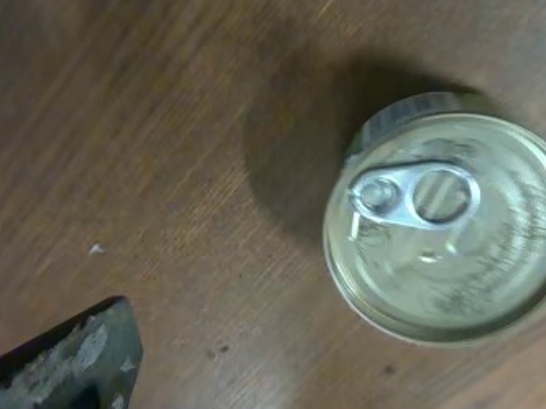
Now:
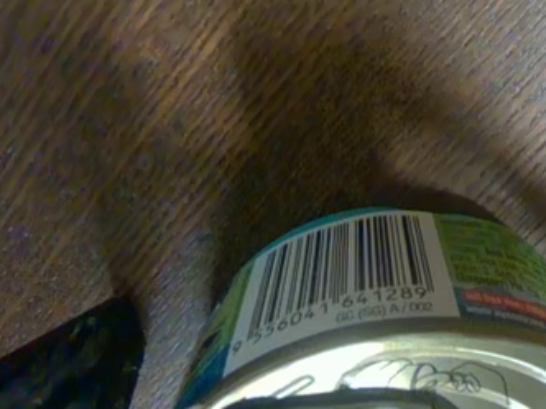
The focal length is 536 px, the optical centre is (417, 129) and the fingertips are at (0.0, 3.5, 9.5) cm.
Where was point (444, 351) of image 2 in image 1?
[456, 132]
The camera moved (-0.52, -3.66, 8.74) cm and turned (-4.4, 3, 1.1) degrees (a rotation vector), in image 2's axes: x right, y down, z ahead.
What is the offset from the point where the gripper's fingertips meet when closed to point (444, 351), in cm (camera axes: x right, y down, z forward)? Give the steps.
Match in image 1: (456, 132)
Lens distortion: small
With the camera's turn undone = (456, 132) rotated by (4.4, -3, -1.1) degrees = (428, 90)
Shift in y = 90 − 351 = -261 px
Pixels from centre = 90 − 129 = -39 px
Depth = (focal length × move down − pixels from centre × move ahead) ÷ shift = (536 × (-3.66) − (-39) × 8.74) ÷ (-261) = (-1961.76 − (-340.86)) ÷ (-261) = -1620.9 ÷ (-261) = 6.2 cm
Right of the camera = (x − centre x) × depth ÷ focal length = (444 − 417) × 6.2 ÷ 536 = 0.3 cm
Down from the camera = (y − centre y) × depth ÷ focal length = (351 − 129) × 6.2 ÷ 536 = 2.6 cm
Offset = (right, down, depth) − fingertips = (0.3, 2.6, 6.2) − (0.0, 3.5, 9.5) = (0.3, -0.9, -3.3) cm
Between the fingers? no
